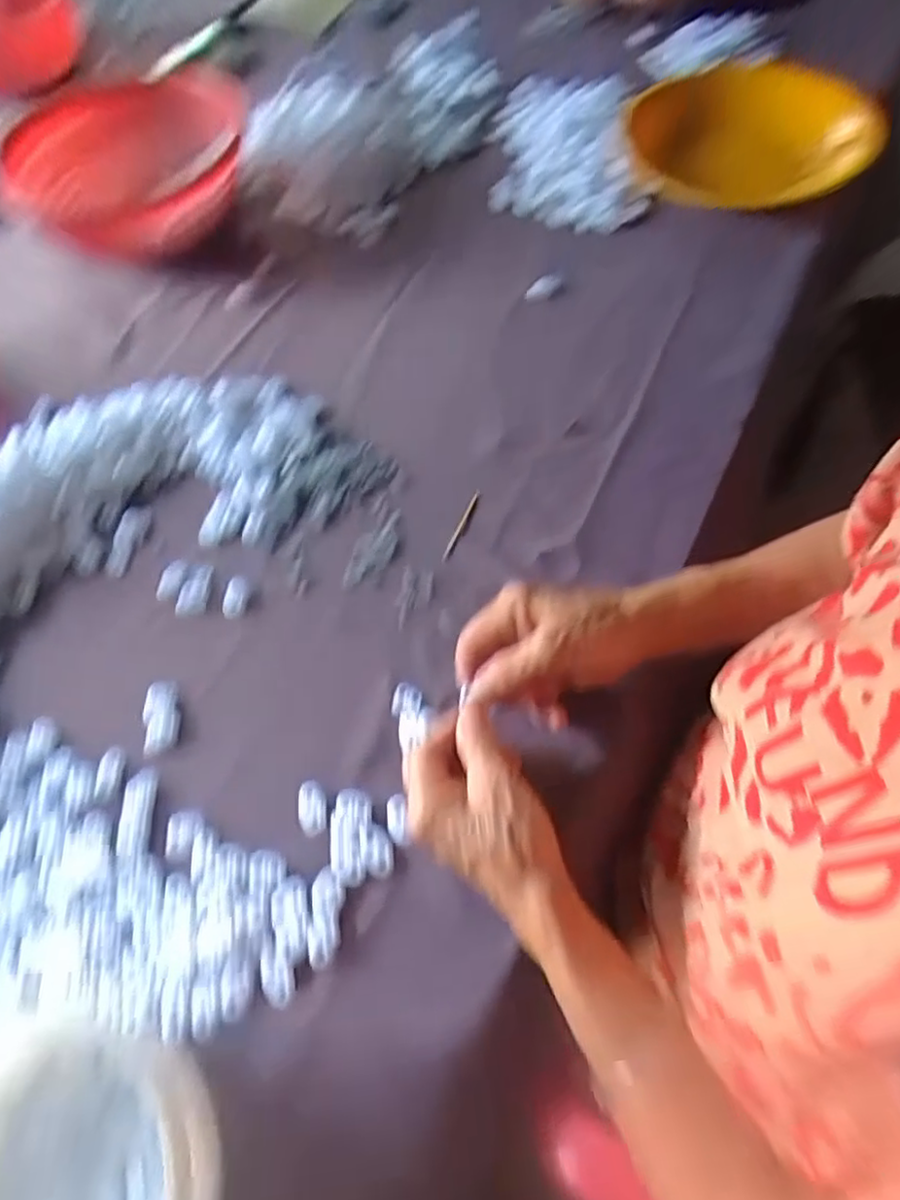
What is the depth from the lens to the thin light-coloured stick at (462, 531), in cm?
52.0
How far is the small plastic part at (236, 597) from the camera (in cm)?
50.5
